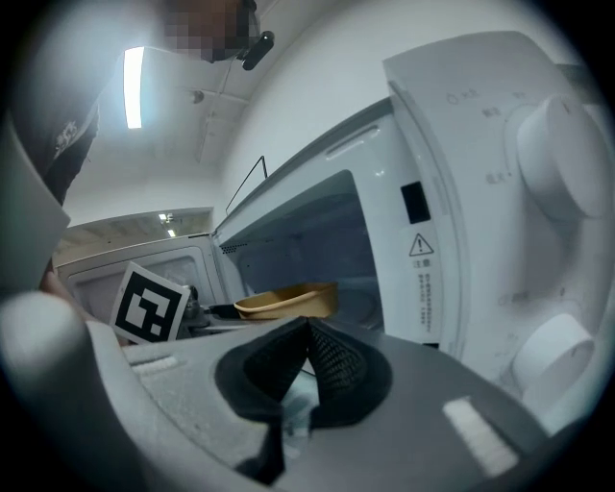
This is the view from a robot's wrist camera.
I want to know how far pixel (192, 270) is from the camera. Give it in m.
Approximately 0.236 metres
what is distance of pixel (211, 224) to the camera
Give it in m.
Approximately 2.727 metres
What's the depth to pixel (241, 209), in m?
Approximately 0.183 metres
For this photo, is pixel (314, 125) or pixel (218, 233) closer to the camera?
Pixel (218, 233)
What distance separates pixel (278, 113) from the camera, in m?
Approximately 1.056 metres
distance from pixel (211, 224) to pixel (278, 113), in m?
Approximately 2.547 metres
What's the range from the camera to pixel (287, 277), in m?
Approximately 0.426 metres
